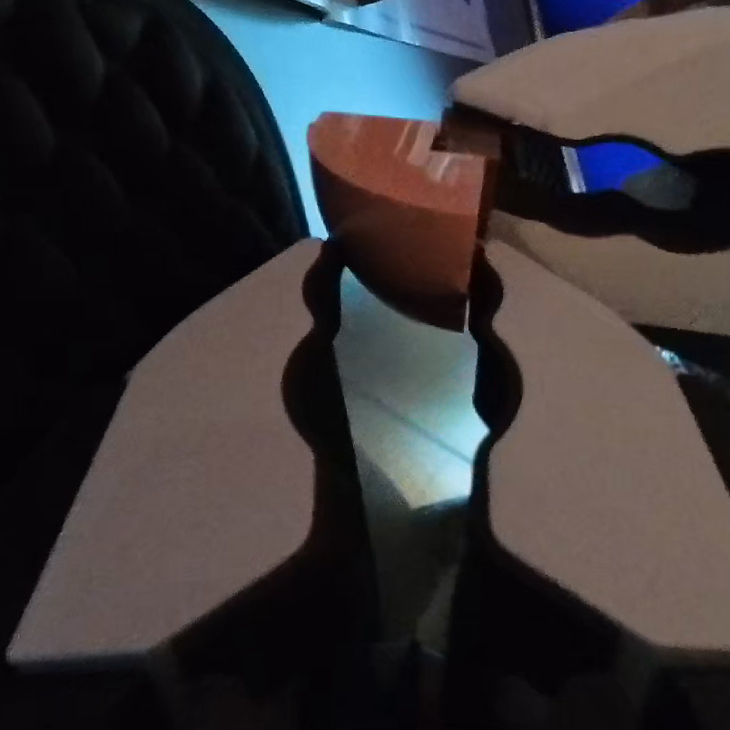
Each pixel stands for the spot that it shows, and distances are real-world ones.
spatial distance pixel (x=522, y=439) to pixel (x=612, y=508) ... 13 mm
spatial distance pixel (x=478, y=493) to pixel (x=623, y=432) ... 19 mm
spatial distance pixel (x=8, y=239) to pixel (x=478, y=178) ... 70 mm
